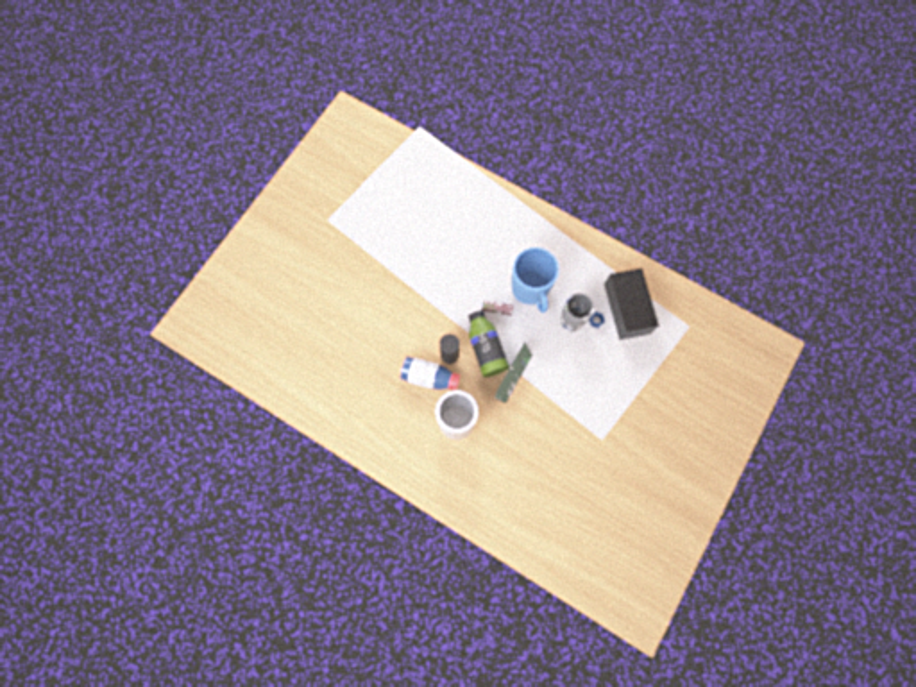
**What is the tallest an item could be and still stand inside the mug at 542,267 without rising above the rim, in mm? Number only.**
86

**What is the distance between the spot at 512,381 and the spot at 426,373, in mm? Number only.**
149

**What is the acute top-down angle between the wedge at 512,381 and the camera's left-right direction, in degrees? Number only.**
60

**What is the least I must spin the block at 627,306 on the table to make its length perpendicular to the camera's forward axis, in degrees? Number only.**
79

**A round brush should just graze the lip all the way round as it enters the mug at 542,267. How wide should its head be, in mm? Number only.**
72

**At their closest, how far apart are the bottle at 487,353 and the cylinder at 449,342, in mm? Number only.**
22

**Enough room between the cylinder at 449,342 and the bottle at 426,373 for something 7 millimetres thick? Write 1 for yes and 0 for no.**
1

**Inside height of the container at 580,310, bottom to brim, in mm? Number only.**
73

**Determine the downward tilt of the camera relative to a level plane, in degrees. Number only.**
74

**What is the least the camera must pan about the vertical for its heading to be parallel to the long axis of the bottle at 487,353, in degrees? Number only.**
18

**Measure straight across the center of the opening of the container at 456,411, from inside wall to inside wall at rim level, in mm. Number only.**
56

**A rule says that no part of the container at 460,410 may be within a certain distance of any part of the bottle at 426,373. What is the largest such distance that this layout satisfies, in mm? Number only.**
18

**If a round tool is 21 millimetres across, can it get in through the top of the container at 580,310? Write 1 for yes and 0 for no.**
1

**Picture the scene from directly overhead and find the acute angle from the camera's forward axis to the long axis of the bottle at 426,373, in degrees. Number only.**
74

